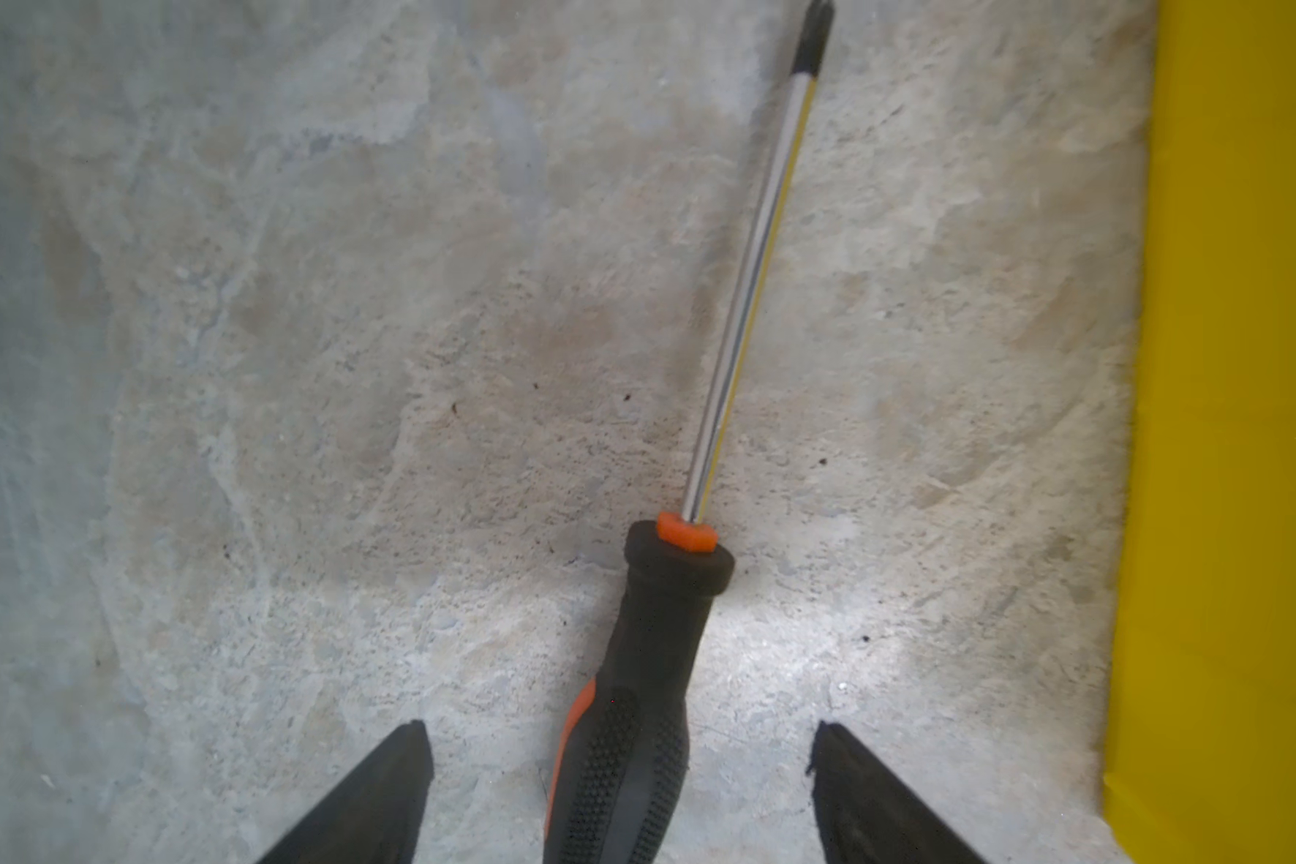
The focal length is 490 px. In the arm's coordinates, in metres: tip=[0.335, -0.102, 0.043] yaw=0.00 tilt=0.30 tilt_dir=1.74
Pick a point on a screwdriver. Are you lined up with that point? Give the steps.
Screwdriver: pixel (668, 608)
Going straight down, the gripper lands at: (628, 683)
Error right in the picture ~ 0.009 m
Error up in the picture ~ 0.016 m
Picture right, in the arm's axes = (cos(yaw), sin(yaw)) = (cos(0.00), sin(0.00)) = (1.000, 0.000)
Picture up, in the arm's axes = (-sin(yaw), cos(yaw)) = (0.000, 1.000)
Move = error right * picture right + error up * picture up = 0.009 * (1.000, 0.000) + 0.016 * (0.000, 1.000) = (0.009, 0.016) m
Target = tip + move = (0.335, -0.102) + (0.009, 0.016) = (0.344, -0.086) m
Distance to move = sqrt(0.009**2 + 0.016**2) = 0.018 m
Lined up (within 0.02 m)? 0.018 < 0.02, so yes
